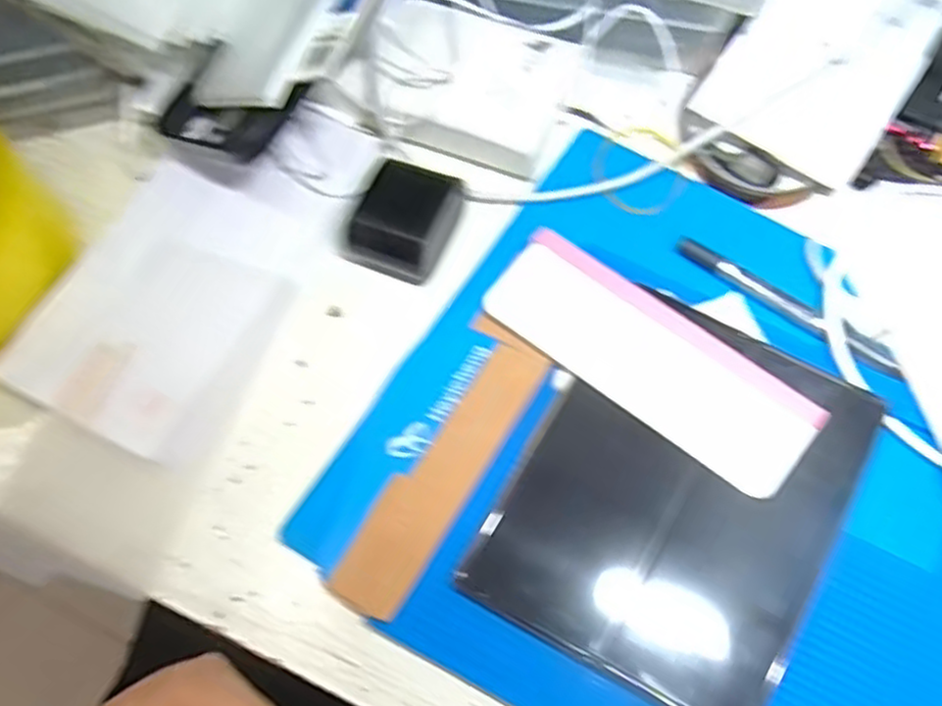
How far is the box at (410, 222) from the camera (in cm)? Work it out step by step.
Endpoints: (423, 168), (383, 273)
Real size ≈ 5.3 cm
Size in the image = √((423 − 383)² + (273 − 168)²) = 112 px
Focal length ≈ 740 px
Distance = focal length × real size / size in the image = 740 × 5.3 / 112 = 35.0 cm
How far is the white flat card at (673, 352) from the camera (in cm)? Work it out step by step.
Endpoints: (510, 261), (800, 460)
Real size ≈ 15.5 cm
Size in the image = √((800 − 510)² + (460 − 261)²) = 352 px
Distance = focal length × real size / size in the image = 740 × 15.5 / 352 = 32.6 cm
